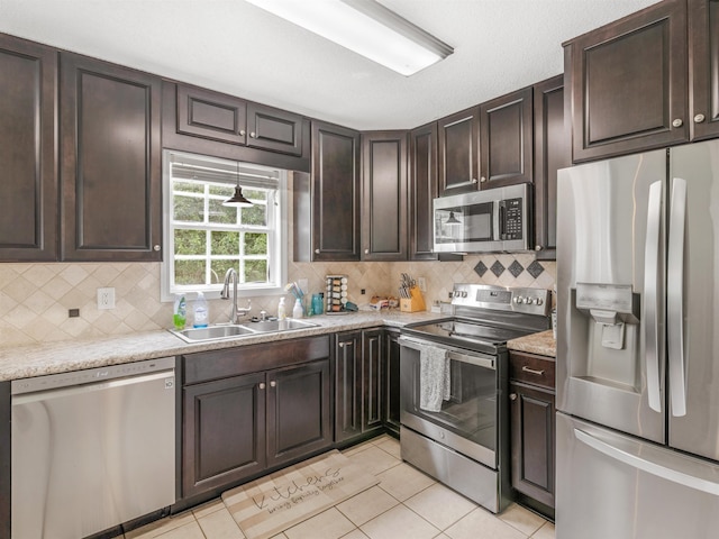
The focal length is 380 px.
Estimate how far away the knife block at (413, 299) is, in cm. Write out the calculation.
Opposite edges: (415, 285), (415, 312)
Physical size: about 23.6 cm
Size in the image = 312 - 285 = 27 px
Distance from the camera = focal length * physical size / size in the image = 380 * 23.6 / 27 = 332.1 cm
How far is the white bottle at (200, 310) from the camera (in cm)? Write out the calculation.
Opposite edges: (200, 291), (200, 327)
Physical size: about 24.6 cm
Size in the image = 327 - 291 = 36 px
Distance from the camera = focal length * physical size / size in the image = 380 * 24.6 / 36 = 259.7 cm
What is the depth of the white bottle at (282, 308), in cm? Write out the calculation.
Opposite edges: (281, 296), (282, 320)
Physical size: about 18.7 cm
Size in the image = sqrt((282 - 281)^2 + (320 - 296)^2) = 24 px
Distance from the camera = focal length * physical size / size in the image = 380 * 18.7 / 24 = 296.1 cm
